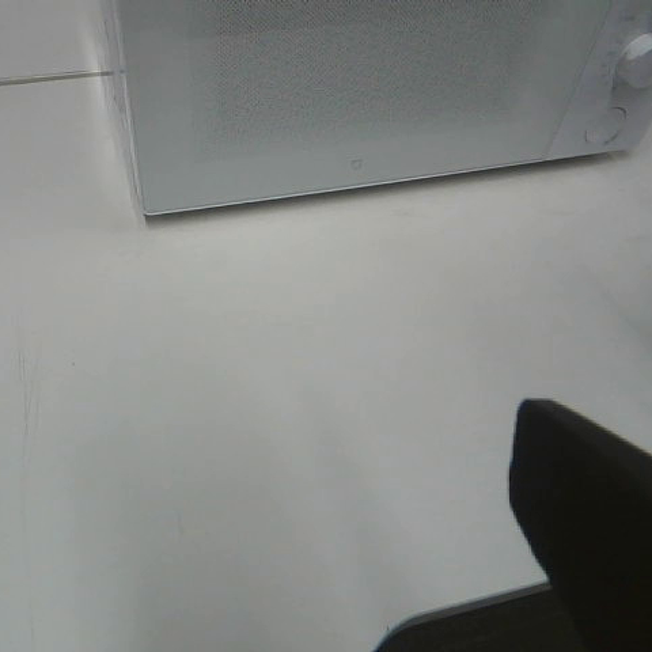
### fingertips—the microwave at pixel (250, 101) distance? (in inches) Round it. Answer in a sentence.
Right now, the microwave is 15 inches from the gripper tips.

